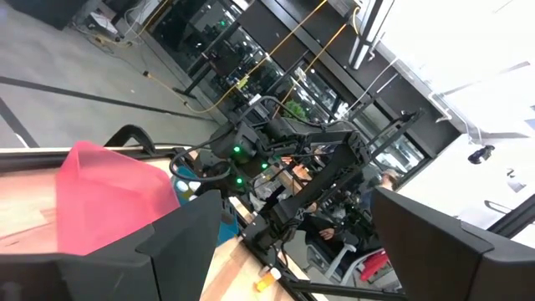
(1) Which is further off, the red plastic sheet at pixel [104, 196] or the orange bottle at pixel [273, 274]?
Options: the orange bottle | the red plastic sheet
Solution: the orange bottle
